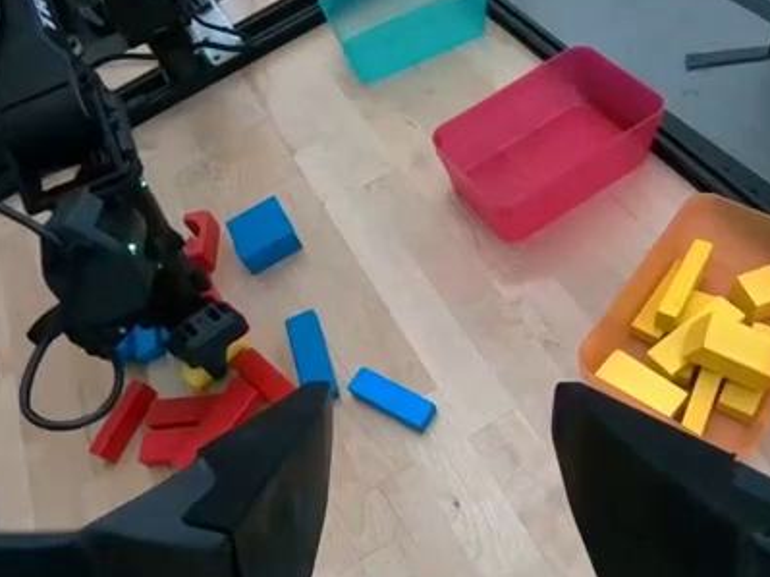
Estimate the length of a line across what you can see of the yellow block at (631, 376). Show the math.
Physical size ≈ 5.9 cm
Opposite edges: (604, 361), (679, 404)
Apparent size = √((679 - 604)² + (404 - 361)²) = 86 px
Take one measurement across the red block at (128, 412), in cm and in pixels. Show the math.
Physical size ≈ 7.2 cm
Opposite edges: (101, 456), (145, 386)
Apparent size = √((145 - 101)² + (456 - 386)²) = 83 px
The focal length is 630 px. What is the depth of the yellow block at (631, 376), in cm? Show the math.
Depth = focal length × physical size / apparent size = 630 × 5.9 / 86 = 43.2 cm
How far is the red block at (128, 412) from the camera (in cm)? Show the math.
Depth = focal length × physical size / apparent size = 630 × 7.2 / 83 = 54.7 cm
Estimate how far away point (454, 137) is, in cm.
61.0
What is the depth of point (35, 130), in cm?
41.5
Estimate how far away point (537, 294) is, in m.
0.554
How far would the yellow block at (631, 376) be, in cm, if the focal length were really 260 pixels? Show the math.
Depth = focal length × physical size / apparent size = 260 × 5.9 / 86 = 17.8 cm
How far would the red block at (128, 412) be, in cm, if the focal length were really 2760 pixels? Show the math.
Depth = focal length × physical size / apparent size = 2760 × 7.2 / 83 = 239.4 cm
